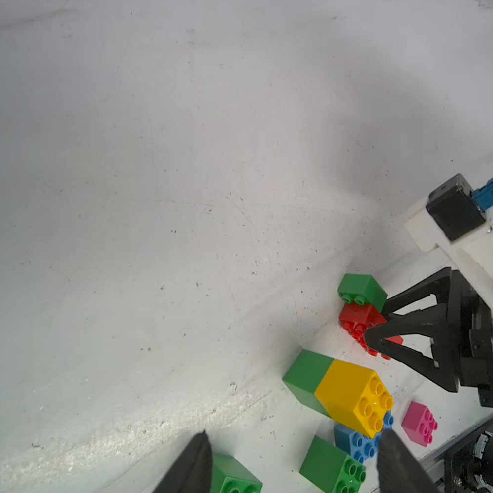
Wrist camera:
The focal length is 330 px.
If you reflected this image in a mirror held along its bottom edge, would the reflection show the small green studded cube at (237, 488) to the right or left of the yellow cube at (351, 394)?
Left.
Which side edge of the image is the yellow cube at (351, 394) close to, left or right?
Right.
